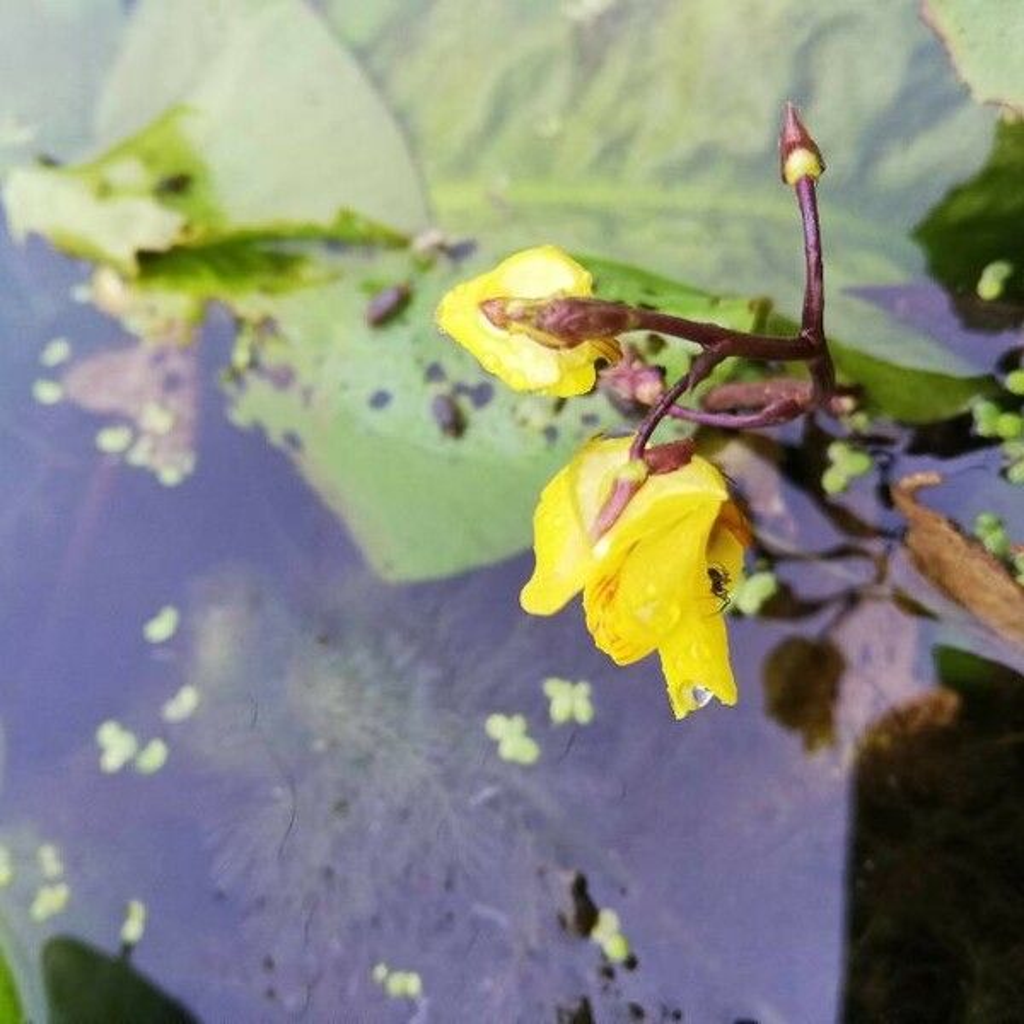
The yellow flower at x=644, y=567 and the green leaf at x=400, y=429: which of them is farther from the lens?
=> the green leaf
What's farther from the viewpoint: the surface at x=1007, y=154 or the yellow petal at x=519, y=343?
=> the surface at x=1007, y=154
How far from the camera would you say the surface at x=287, y=664 is? No need to be exact.
=> 21 cm
Work out how far the surface at x=192, y=598 is from the camera's viewpoint. No need to be exact.
=> 21 cm
Tell me the distance from the camera to the surface at x=287, y=79. No need to be exact.
=> 22 cm
Estimate the distance that separates the yellow flower at x=644, y=567 and the yellow petal at x=519, y=343. No need to be exact.
=> 2 cm
